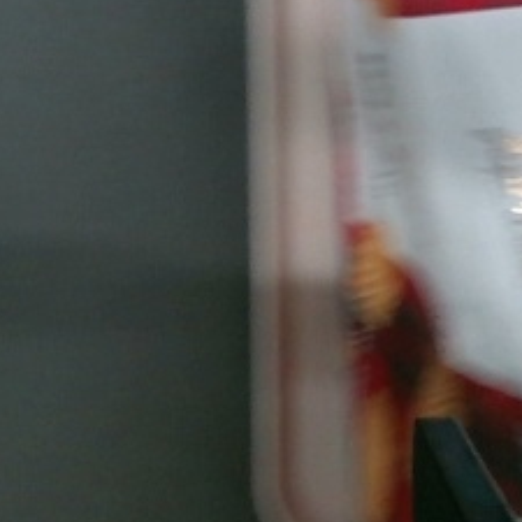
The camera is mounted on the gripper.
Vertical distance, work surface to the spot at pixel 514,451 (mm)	89
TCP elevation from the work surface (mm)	126
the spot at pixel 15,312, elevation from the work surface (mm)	0
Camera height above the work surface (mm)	270
